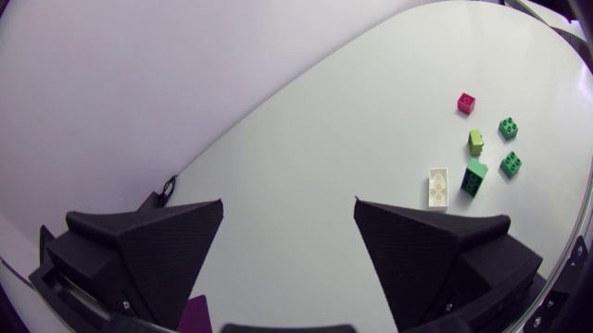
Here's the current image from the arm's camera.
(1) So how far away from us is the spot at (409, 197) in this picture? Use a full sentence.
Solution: The spot at (409, 197) appears at a camera distance of 288 millimeters.
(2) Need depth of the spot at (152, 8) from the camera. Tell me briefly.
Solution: The spot at (152, 8) is at a depth of 433 millimeters.
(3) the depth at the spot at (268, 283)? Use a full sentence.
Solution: In this image, the depth of the spot at (268, 283) is roughly 327 millimeters.
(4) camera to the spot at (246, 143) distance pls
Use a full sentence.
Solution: From the viewpoint of this photo, the spot at (246, 143) is 640 millimeters away.
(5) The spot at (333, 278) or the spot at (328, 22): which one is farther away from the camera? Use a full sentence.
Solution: Comparing how far the spot at (333, 278) and the spot at (328, 22) are from the camera, the farther is the spot at (328, 22).
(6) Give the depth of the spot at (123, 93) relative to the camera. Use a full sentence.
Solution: Measured from the camera, the spot at (123, 93) is 546 millimeters away.
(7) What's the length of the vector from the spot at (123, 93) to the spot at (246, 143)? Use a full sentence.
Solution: As the crow flies, the spot at (123, 93) to the spot at (246, 143) is 481 millimeters.
